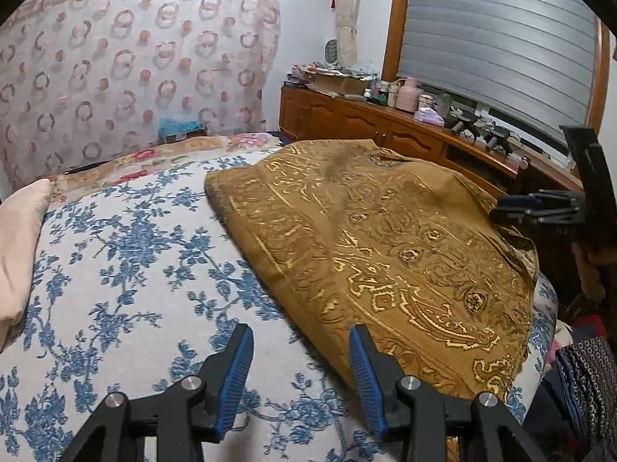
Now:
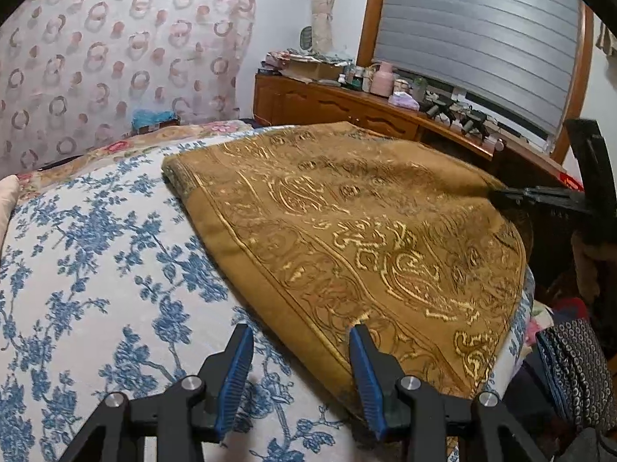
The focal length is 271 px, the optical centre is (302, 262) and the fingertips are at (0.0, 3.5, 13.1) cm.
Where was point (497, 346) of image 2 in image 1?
[514, 369]
